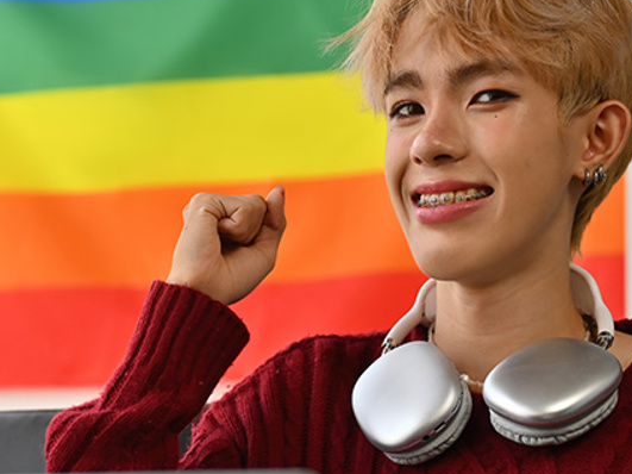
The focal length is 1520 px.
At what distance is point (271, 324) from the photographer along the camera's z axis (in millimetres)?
2479

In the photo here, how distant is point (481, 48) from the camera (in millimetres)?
1329

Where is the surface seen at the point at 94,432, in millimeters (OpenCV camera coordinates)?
(-192, 170, 1304)

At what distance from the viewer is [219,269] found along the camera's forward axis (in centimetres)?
140

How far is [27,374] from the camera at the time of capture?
261 cm

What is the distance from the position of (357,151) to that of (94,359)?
1.87 feet

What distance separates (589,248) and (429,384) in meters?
1.15

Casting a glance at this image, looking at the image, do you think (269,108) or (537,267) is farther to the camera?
(269,108)

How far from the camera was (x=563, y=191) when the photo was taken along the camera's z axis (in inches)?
54.1

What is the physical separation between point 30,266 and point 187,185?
310mm

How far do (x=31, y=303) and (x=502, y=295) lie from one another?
1404 mm

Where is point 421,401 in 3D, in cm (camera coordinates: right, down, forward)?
(9, 13, 124)

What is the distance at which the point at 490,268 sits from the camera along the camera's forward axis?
134cm

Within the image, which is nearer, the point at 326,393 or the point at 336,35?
the point at 326,393

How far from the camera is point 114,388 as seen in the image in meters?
1.34

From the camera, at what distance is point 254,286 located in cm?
142

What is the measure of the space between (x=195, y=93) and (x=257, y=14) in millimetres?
172

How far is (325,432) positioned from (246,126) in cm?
126

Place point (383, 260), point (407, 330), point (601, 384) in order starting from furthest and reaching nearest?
point (383, 260) > point (407, 330) > point (601, 384)

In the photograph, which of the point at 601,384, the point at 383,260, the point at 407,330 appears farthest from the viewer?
the point at 383,260

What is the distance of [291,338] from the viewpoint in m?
2.45

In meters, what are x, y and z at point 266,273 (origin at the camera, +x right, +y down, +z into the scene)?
(-0.05, 0.03, 1.42)
